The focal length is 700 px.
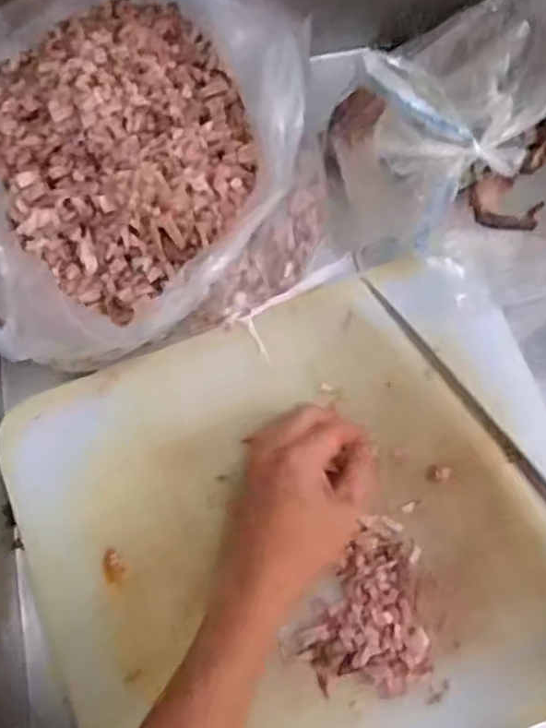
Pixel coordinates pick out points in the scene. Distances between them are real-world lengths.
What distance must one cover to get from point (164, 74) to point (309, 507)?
32.6 centimetres

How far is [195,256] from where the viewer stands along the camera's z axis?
499 mm

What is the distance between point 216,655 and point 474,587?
20.0 centimetres

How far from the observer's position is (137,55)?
1.691ft

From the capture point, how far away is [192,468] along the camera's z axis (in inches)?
20.56

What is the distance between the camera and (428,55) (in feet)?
1.77

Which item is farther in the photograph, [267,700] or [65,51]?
[65,51]

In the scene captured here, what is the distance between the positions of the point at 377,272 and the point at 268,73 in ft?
0.52

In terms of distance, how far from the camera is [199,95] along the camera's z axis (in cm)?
52.6

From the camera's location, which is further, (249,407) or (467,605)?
(249,407)

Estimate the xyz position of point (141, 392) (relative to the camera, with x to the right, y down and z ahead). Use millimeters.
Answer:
(-100, 22, 534)

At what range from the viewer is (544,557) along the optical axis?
0.49m

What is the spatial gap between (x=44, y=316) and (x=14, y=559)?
19.2cm

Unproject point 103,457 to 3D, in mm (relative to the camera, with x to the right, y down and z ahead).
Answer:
(-125, 69, 517)

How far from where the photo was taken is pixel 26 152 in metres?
0.51

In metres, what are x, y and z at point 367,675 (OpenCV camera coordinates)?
(0.064, 0.210, 0.465)

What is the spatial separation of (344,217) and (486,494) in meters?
0.25

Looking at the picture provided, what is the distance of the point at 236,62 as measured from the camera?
0.49 m

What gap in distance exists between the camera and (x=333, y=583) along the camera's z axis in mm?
488

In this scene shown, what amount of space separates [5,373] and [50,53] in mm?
243
